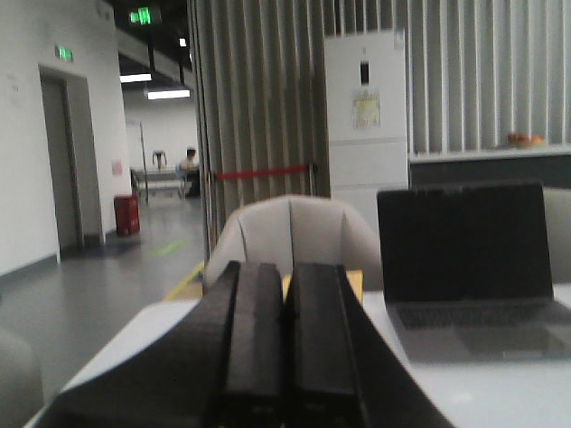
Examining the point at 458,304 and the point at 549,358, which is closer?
the point at 549,358

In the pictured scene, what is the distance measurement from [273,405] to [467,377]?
0.571m

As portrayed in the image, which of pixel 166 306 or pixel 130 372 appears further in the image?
pixel 166 306

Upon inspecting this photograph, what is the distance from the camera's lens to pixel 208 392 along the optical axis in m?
0.071

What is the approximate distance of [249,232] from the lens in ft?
3.901

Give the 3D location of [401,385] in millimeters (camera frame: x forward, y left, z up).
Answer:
(75, -19, -28)

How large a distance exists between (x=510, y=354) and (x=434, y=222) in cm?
28.1

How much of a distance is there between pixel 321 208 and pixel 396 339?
0.567m

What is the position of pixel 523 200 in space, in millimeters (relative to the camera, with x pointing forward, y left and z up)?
(818, -436, 26)

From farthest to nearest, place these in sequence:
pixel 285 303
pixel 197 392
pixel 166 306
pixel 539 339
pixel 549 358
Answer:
pixel 166 306
pixel 539 339
pixel 549 358
pixel 285 303
pixel 197 392

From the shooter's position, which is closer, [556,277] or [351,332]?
[351,332]

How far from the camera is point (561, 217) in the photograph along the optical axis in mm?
1091

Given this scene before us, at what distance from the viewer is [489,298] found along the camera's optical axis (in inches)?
32.00

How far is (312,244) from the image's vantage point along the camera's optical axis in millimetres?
1204

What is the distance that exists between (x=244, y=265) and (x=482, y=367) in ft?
1.886

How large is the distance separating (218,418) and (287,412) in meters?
0.011

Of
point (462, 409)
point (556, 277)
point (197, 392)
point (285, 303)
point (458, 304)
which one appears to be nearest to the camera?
point (197, 392)

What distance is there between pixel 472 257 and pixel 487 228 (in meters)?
0.060

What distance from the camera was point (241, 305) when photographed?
0.098 metres

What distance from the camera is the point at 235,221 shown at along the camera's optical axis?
47.34 inches

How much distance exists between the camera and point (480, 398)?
0.521 meters

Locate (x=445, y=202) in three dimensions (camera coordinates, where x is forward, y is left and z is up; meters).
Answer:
(0.825, -0.298, 0.021)

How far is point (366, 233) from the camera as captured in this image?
1.153 m
